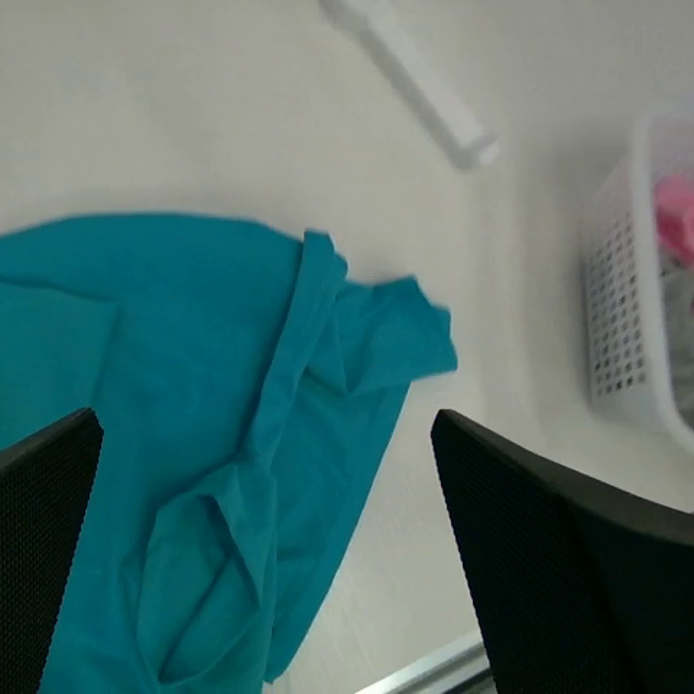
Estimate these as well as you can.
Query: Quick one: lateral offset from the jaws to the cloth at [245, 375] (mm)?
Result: 18mm to the left
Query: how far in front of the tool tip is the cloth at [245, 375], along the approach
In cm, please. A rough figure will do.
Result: approx. 15cm
